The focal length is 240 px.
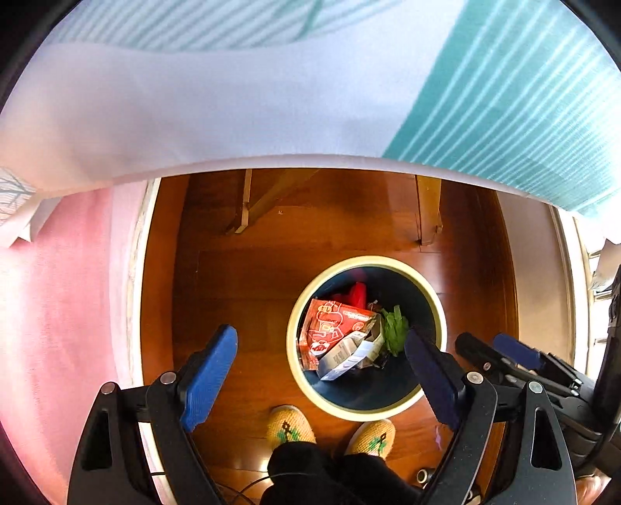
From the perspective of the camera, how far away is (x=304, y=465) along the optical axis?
359mm

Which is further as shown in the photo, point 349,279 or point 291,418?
point 291,418

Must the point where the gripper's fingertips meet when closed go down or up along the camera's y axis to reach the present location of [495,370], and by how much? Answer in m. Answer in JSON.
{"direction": "down", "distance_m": 0.031}

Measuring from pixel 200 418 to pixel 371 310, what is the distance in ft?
1.34

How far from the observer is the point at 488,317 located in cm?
61.4

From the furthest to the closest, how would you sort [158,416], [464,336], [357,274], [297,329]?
1. [357,274]
2. [297,329]
3. [464,336]
4. [158,416]

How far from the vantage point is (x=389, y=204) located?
0.65m

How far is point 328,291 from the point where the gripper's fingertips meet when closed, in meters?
0.28

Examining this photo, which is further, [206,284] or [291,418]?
[206,284]

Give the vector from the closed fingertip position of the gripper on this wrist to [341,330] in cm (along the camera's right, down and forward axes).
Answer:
(4.0, 7.5, 26.4)

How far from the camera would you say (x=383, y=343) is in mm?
428

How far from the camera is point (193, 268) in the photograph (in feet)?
1.77

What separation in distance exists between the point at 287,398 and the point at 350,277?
0.35m

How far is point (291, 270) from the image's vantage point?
0.57m

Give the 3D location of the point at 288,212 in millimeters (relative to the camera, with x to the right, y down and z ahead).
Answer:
(-75, -137, 604)

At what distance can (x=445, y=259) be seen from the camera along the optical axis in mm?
636

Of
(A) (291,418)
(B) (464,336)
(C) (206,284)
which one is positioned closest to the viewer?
(B) (464,336)

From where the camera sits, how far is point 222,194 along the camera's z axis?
23.47 inches

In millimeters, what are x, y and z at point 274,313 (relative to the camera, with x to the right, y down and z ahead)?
(-102, 113, 548)

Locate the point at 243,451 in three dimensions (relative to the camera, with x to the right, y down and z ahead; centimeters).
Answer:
(-19.1, 48.1, 45.6)

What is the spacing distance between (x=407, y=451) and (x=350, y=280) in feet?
1.83

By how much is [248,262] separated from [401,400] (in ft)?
1.46

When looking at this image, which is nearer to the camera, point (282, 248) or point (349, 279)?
point (349, 279)

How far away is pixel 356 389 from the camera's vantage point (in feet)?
1.31

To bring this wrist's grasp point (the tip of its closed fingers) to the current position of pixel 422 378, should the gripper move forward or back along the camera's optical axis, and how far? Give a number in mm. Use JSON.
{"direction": "back", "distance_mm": 45}

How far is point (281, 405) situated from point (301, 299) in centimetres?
34.4

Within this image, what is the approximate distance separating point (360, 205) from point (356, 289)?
28.7 centimetres
